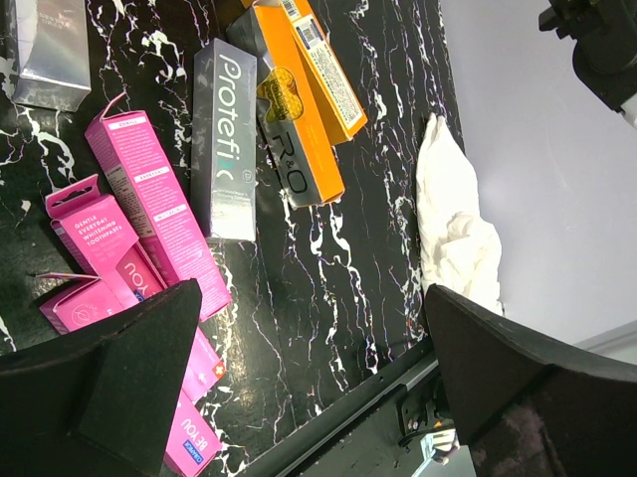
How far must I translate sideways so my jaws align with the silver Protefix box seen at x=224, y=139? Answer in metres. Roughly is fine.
0.08 m left
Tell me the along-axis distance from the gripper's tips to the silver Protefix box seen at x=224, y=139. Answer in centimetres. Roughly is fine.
around 19 cm
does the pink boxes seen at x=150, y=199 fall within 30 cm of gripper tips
yes
